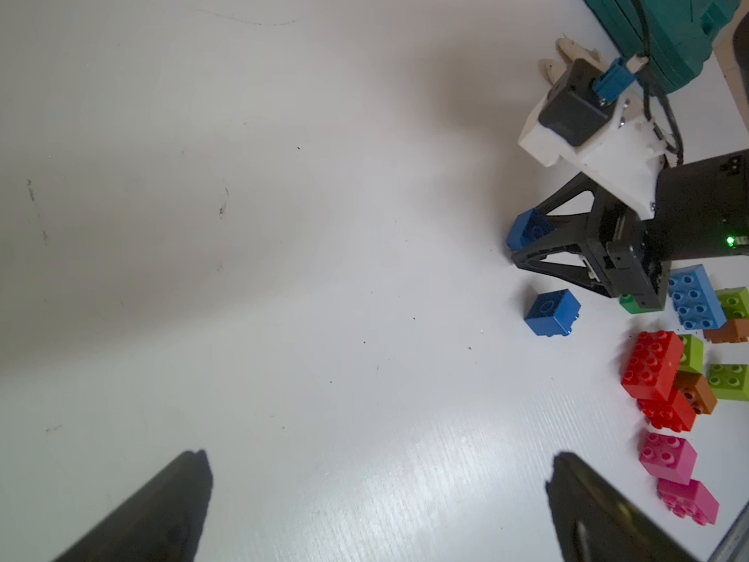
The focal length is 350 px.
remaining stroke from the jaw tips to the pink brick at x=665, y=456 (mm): 149
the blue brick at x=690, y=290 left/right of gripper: right
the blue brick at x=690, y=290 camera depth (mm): 381
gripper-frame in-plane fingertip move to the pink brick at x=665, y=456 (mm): 260 right / 196 down
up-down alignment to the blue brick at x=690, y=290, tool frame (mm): 102 down
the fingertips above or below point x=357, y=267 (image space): below
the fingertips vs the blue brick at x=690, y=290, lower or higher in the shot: lower
